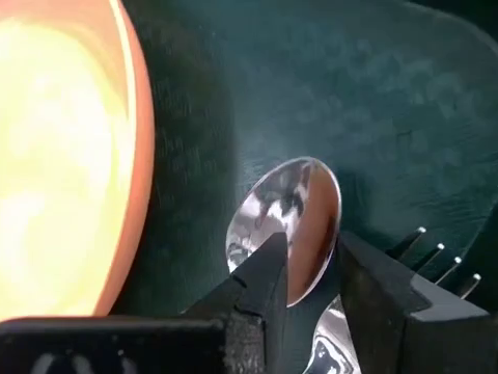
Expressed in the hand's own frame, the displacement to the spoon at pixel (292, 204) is 0.3 inches left, 0.4 inches up and 0.5 inches forward.
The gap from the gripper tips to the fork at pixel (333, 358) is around 1.7 inches.
